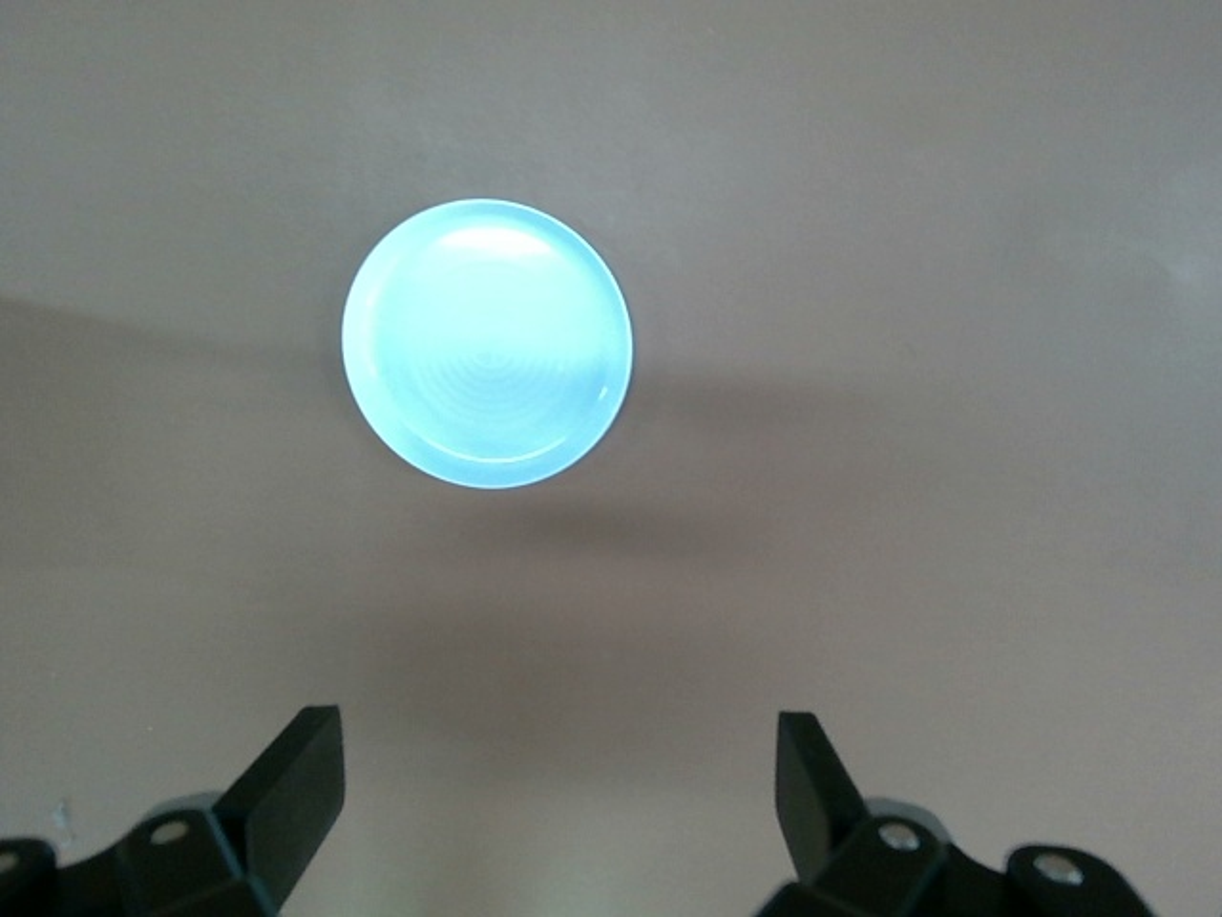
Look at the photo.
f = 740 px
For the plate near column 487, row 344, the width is 18.8 centimetres.
